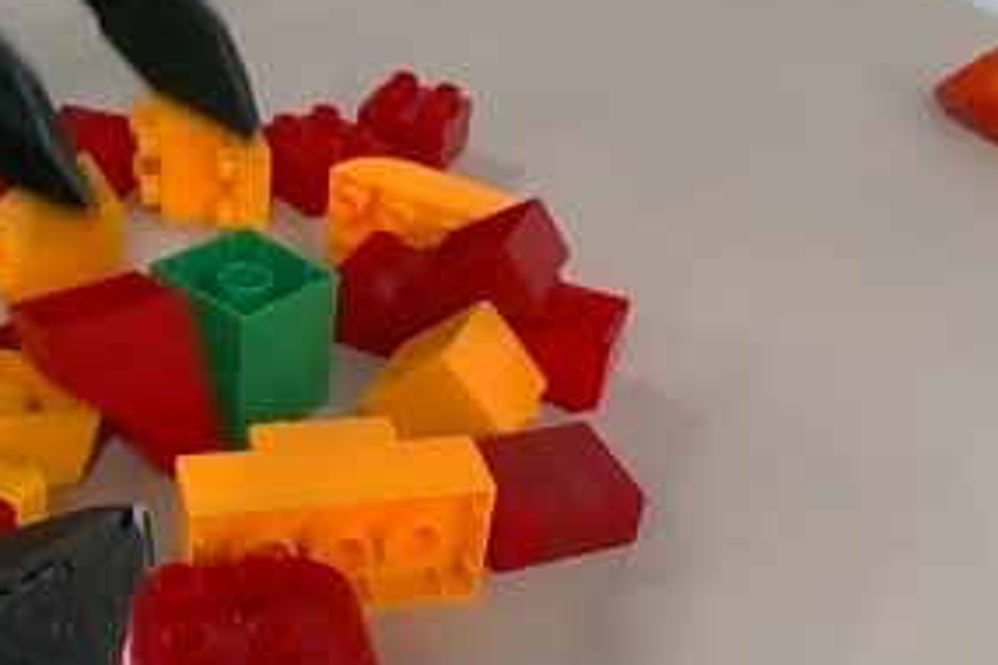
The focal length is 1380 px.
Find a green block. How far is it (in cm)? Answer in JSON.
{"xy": [267, 299], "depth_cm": 32.2}
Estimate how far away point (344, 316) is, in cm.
37.1
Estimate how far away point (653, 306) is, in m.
0.425
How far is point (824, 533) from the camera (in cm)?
34.8
